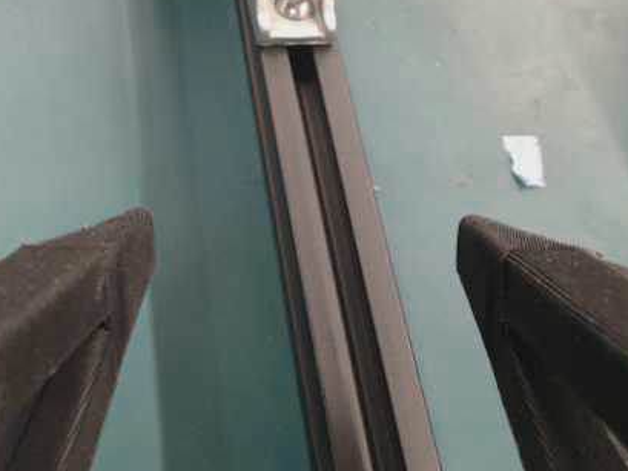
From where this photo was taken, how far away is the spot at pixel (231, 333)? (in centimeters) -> 22.7
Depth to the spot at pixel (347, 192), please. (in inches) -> 8.3
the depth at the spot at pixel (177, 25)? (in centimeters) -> 28.1
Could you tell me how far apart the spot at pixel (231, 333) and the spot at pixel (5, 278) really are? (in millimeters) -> 105
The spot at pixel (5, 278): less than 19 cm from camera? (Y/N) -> Y.
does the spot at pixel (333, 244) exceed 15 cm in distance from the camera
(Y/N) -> Y.
